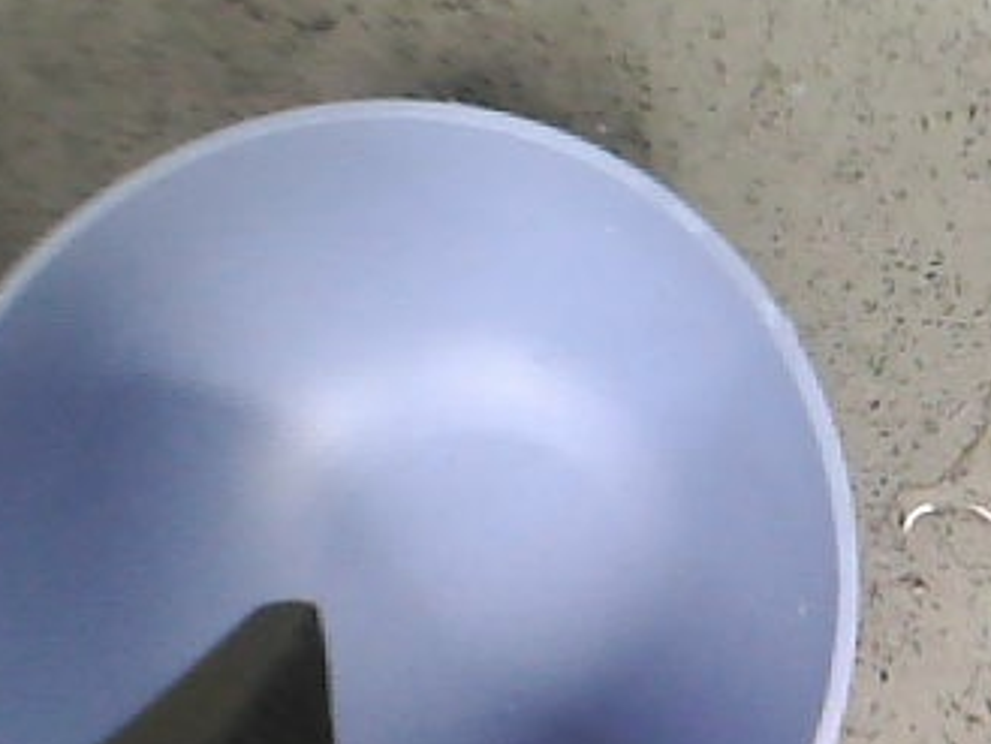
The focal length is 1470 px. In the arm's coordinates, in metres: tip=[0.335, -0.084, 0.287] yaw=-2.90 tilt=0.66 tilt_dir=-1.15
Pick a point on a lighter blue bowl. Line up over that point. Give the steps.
Lighter blue bowl: pixel (405, 365)
Spot straight below the gripper: (817, 714)
Offset right in the picture ~ -0.081 m
Offset up in the picture ~ 0.069 m
Picture right, in the arm's axes = (cos(yaw), sin(yaw)) = (cos(-2.90), sin(-2.90)) = (-0.971, -0.239)
Picture up, in the arm's axes = (-sin(yaw), cos(yaw)) = (0.239, -0.971)
Move = offset right * picture right + offset up * picture up = -0.081 * (-0.971, -0.239) + 0.069 * (0.239, -0.971) = (0.095, -0.048) m
Goal = tip + move = (0.335, -0.084) + (0.095, -0.048) = (0.430, -0.132) m
Distance to move = sqrt(0.095**2 + (-0.048)**2) = 0.106 m
Lined up already (within 0.02 m)? 0.106 >= 0.02, so no
